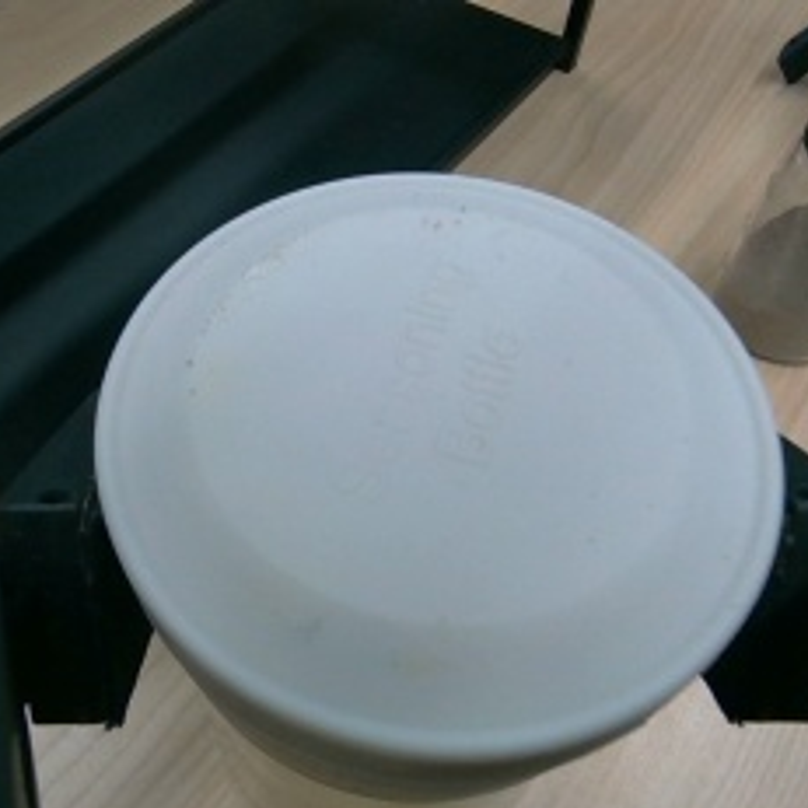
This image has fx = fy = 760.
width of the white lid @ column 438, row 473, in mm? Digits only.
69
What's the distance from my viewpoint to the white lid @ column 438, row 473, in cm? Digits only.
7.5
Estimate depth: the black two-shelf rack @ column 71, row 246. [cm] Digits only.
36.3
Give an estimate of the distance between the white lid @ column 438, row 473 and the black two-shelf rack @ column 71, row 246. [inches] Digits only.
13.0
